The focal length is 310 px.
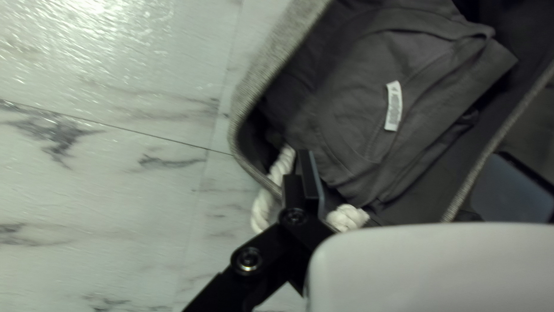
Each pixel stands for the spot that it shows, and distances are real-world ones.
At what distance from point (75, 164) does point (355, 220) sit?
297 mm

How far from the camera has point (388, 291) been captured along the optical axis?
0.063 metres

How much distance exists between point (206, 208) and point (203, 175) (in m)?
0.038

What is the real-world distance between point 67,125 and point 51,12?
10.9 centimetres

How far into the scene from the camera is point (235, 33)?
1.078 ft

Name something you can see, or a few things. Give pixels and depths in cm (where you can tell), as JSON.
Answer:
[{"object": "rope handle", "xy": [281, 168]}, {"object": "sweatshirt", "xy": [346, 103], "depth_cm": 31.7}]

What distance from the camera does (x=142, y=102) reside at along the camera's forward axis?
0.318 metres

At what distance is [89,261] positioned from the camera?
0.327m

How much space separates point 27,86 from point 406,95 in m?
0.387

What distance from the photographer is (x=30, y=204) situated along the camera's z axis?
310 millimetres

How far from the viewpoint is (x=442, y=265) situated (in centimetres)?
6.8

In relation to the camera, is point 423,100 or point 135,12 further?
point 423,100

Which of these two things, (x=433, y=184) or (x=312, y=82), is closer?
(x=312, y=82)

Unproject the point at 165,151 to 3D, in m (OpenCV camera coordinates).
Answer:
(-0.121, -0.005, 0.329)

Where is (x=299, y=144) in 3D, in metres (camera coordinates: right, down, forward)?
(0.022, -0.012, 0.309)

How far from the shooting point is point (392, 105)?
0.325m

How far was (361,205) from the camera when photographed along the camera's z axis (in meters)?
0.339
